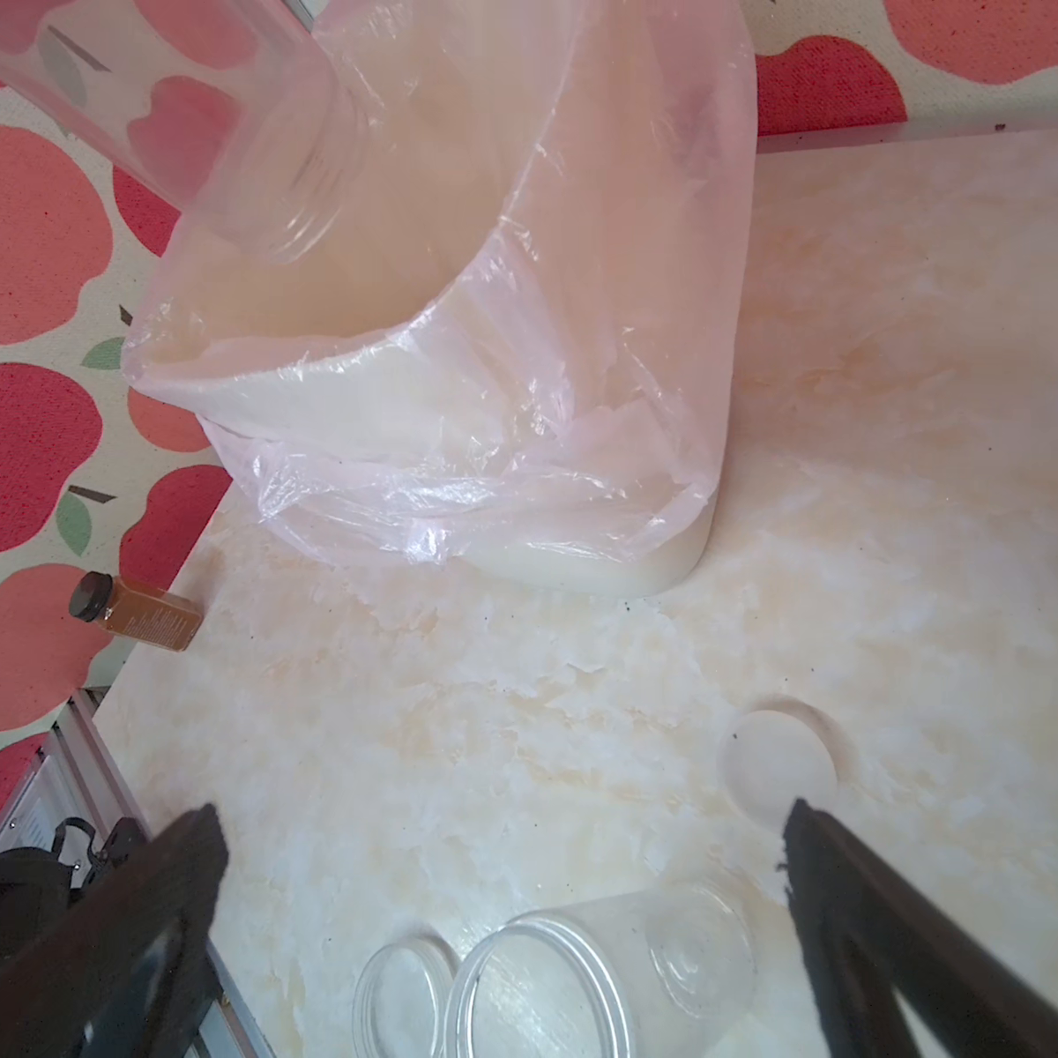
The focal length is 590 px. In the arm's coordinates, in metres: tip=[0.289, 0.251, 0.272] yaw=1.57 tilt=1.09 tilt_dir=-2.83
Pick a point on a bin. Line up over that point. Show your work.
Bin: at (565, 550)
Going straight down, the gripper lands at: (772, 879)
Error right in the image ≈ -0.029 m
Error up in the image ≈ 0.102 m
Image right, in the arm's axes = (cos(yaw), sin(yaw)) = (cos(1.57), sin(1.57)) = (0.001, 1.000)
Image up, in the arm's axes = (-sin(yaw), cos(yaw)) = (-1.000, 0.001)
Move = error right × image right + error up × image up = -0.029 × (0.001, 1.000) + 0.102 × (-1.000, 0.001) = (-0.102, -0.029) m
Goal = tip + move = (0.289, 0.251) + (-0.102, -0.029) = (0.187, 0.222) m
Distance to move = √((-0.102)² + (-0.029)²) = 0.106 m
Already lined up (within 0.02 m)? 0.106 ≥ 0.02, so no
